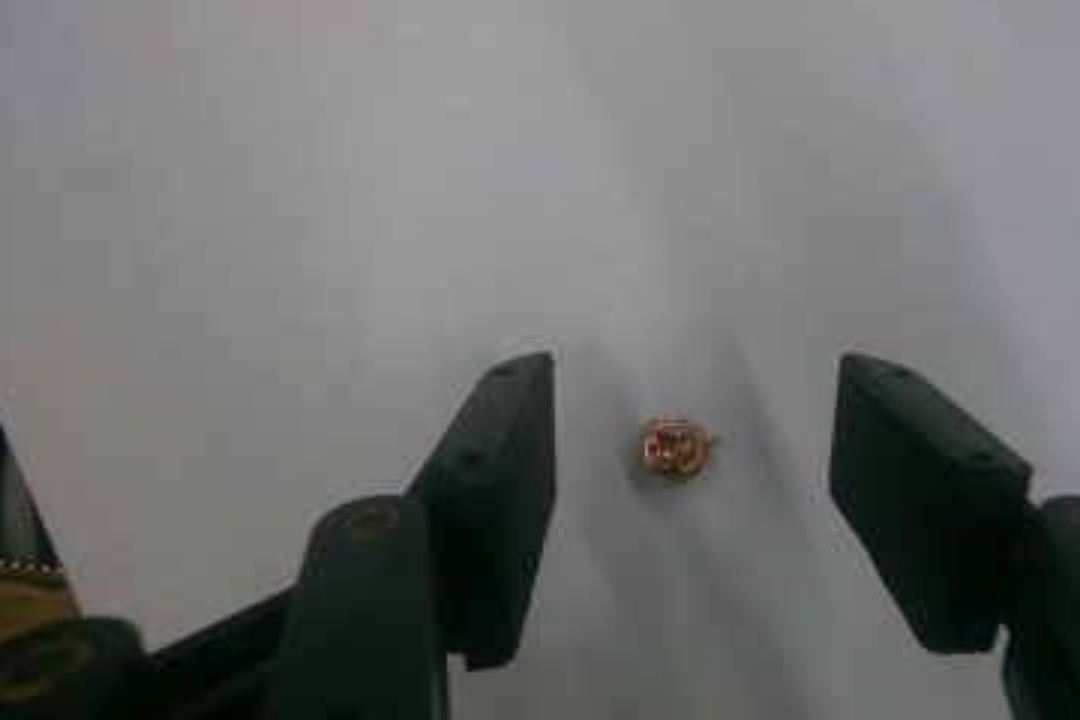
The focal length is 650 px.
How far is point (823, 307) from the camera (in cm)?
12.9
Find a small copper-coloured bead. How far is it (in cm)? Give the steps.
Pixel: (676, 442)
Edges: (657, 479), (688, 417)
Size in pixels = √((688 - 657)² + (479 - 417)²) = 69 px
Real size ≈ 1.3 cm
Distance = focal length · real size / size in pixels = 650 · 1.3 / 69 = 12.2 cm
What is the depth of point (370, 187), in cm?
12.6
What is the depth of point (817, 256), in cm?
12.9
